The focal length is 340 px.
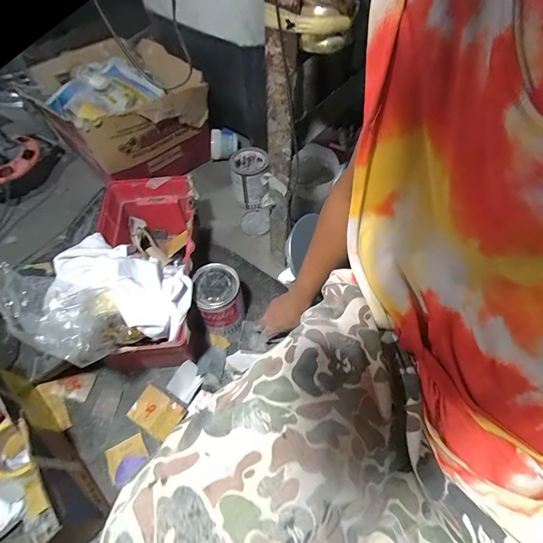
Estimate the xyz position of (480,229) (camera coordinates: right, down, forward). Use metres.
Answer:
(0.137, -0.027, 0.229)

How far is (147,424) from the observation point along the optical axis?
648mm

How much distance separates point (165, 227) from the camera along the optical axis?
868 millimetres

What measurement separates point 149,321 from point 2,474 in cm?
35.2

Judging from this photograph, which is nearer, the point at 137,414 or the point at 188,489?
the point at 188,489

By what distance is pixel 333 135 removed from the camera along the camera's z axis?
913mm

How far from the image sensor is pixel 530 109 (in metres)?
0.168

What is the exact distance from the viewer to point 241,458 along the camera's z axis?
22.5cm

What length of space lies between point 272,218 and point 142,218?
34.1cm

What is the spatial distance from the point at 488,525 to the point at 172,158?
3.217ft

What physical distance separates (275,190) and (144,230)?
0.374 meters

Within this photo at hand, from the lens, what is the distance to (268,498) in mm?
216

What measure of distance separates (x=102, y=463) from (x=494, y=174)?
73.2cm

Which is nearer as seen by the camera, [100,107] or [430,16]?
[430,16]

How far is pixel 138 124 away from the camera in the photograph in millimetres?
808

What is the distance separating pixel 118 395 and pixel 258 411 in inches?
21.37

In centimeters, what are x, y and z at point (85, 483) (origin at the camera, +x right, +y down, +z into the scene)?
(-32.1, 36.5, 55.8)

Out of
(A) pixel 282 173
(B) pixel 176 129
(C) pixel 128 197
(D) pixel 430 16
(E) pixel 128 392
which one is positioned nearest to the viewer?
(D) pixel 430 16

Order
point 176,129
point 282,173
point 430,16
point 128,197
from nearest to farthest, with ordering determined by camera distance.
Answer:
point 430,16
point 282,173
point 128,197
point 176,129

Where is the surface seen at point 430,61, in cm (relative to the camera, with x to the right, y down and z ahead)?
(9.6, -12.7, 21.3)

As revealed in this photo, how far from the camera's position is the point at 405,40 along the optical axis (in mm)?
220

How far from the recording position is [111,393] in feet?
2.233

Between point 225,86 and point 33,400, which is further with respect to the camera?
point 225,86
